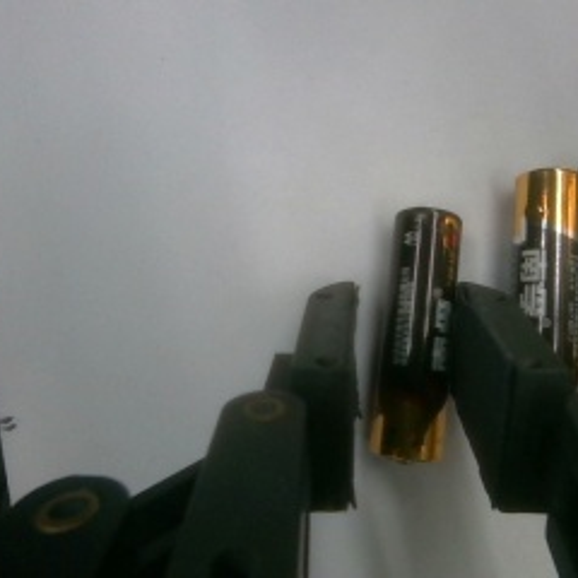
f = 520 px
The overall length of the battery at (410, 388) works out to 4.9 centimeters.
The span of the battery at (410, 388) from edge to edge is 1.1 centimeters.
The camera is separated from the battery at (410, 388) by 9.1 centimeters.
